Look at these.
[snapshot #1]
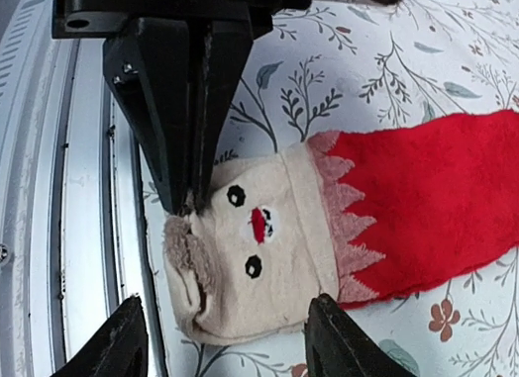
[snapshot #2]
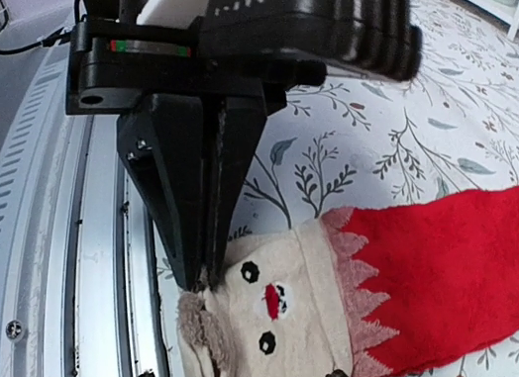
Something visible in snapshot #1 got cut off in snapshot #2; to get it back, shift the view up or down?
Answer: Down
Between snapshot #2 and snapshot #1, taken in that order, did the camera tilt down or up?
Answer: Down
